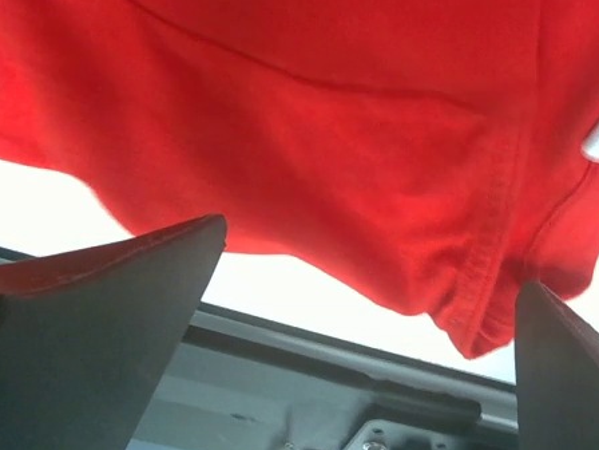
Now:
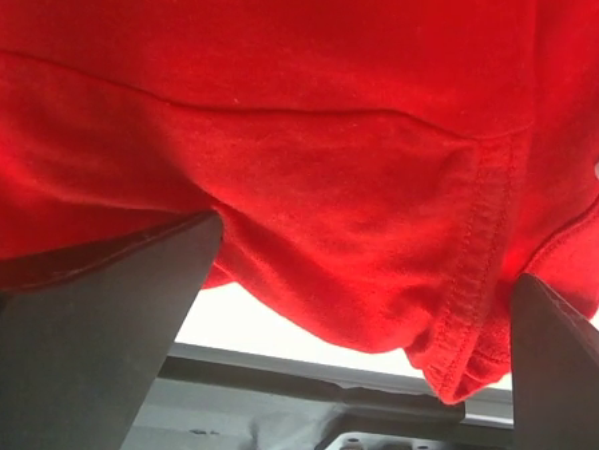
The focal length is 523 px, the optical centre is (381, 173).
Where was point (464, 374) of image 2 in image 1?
[479, 332]
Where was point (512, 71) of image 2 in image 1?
[519, 51]
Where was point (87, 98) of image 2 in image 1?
[207, 64]
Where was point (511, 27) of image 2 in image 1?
[517, 17]
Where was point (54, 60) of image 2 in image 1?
[189, 34]
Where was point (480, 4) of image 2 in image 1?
out of view
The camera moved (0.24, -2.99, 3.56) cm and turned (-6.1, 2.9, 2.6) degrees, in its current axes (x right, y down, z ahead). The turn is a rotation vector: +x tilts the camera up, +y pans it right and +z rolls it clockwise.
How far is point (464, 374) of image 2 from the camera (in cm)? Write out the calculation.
Same point in image 1: (479, 332)
Lens distortion: small
Without the rotation = (479, 332) rotated by (6.1, -2.9, -2.6) degrees = (455, 268)
Disparity in y = 268 - 374 = -106 px
Pixels from centre = 268 - 173 = 95 px
Depth = (focal length * move down - pixels from centre * move ahead) / disparity = (523 * (-2.99) - 95 * 3.56) / (-106) = (-1563.77 - 338.2) / (-106) = -1901.97 / (-106) = 17.9 cm
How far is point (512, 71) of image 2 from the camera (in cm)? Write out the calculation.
Same point in image 1: (519, 51)
Lens distortion: small
Without the rotation = (519, 51) rotated by (6.1, -2.9, -2.6) degrees = (488, -13)
Disparity in y = -13 - 71 = -84 px
Pixels from centre = -13 - 173 = -186 px
Depth = (focal length * move down - pixels from centre * move ahead) / disparity = (523 * (-2.99) - (-186) * 3.56) / (-84) = (-1563.77 - (-662.16)) / (-84) = -901.61 / (-84) = 10.7 cm
